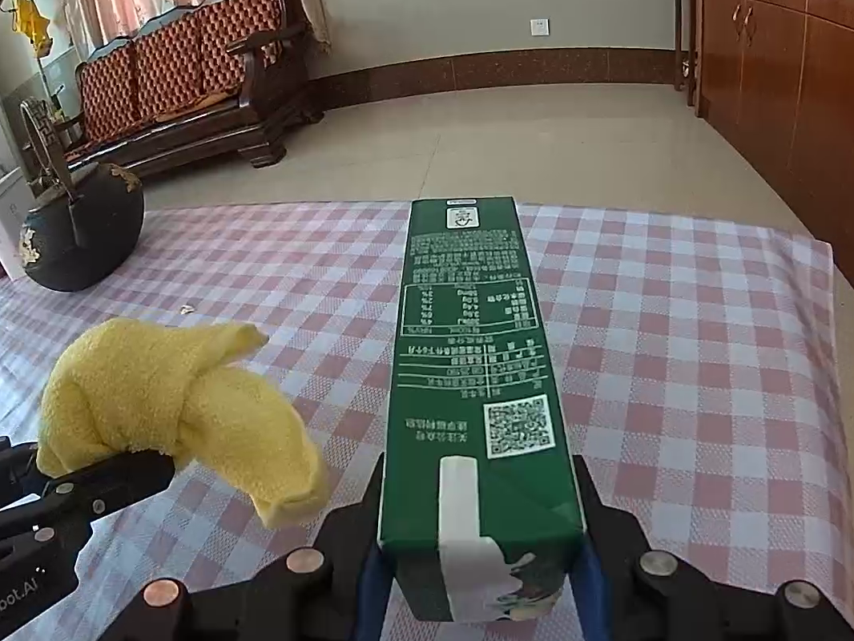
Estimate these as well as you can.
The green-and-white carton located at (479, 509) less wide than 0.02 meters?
No
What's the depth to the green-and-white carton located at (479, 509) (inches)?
About 3.4 inches.
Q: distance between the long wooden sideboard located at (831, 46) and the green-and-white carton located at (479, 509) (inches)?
I'd say 49.7 inches.
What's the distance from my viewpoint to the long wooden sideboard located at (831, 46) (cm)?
75.1 centimeters or so.
